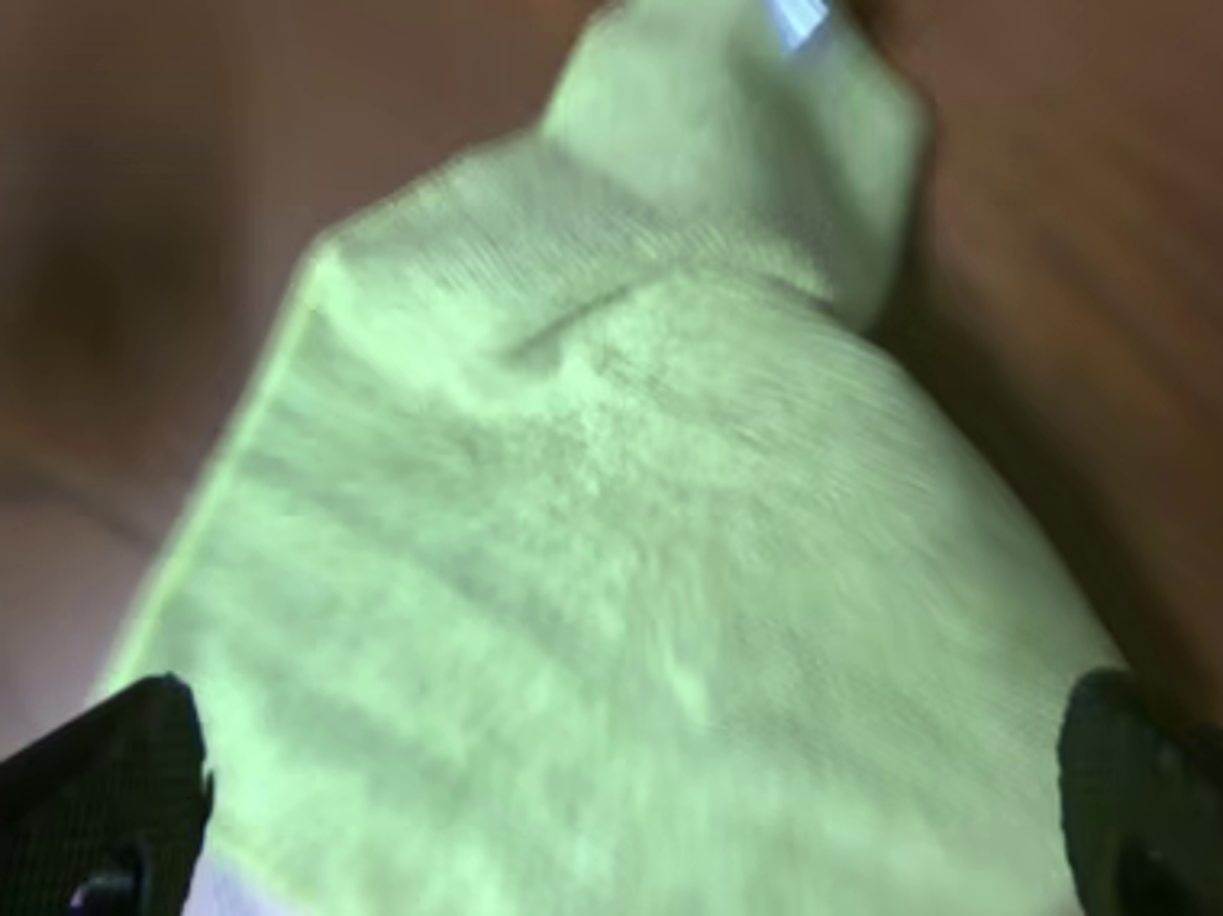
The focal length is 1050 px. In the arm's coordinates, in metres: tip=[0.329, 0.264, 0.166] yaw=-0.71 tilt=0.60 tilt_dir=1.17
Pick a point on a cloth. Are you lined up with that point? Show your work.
Cloth: pixel (621, 627)
Where the gripper would land if lowered straight down: (751, 610)
Error right in the image ≈ -0.034 m
Error up in the image ≈ -0.006 m
Image right, in the arm's axes = (cos(yaw), sin(yaw)) = (cos(-0.71), sin(-0.71)) = (0.758, -0.652)
Image up, in the arm's axes = (-sin(yaw), cos(yaw)) = (0.652, 0.758)
Move = error right × image right + error up × image up = -0.034 × (0.758, -0.652) + (-0.006) × (0.652, 0.758) = (-0.030, 0.018) m
New position = tip + move = (0.329, 0.264) + (-0.030, 0.018) = (0.299, 0.282) m
Distance to move = √((-0.030)² + 0.018²) = 0.035 m
Lined up (within 0.02 m)? 0.035 ≥ 0.02, so no
